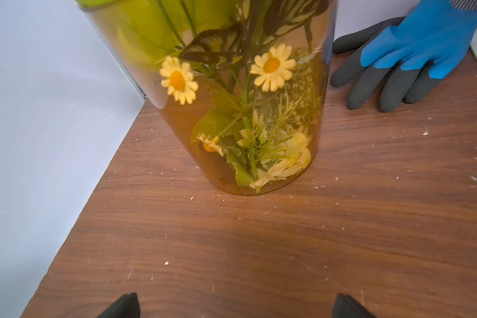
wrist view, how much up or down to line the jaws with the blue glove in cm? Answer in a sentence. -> Aligning the fingers with the blue glove, as seen in the wrist camera, takes a vertical move of 11.3 centimetres up.
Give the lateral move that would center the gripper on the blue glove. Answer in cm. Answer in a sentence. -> The side-to-side move that centers the gripper on the blue glove is 20.1 centimetres right.
